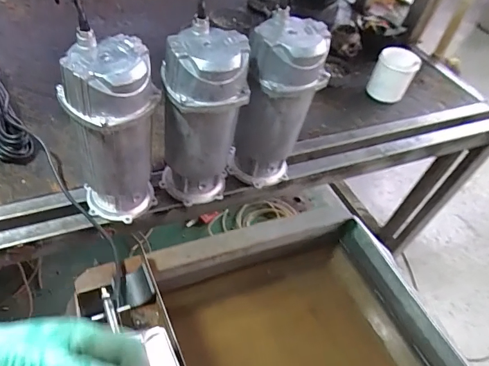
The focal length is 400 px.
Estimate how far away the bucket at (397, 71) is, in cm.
100.7
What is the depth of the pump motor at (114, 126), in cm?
64.8
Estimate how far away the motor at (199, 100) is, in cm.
68.8
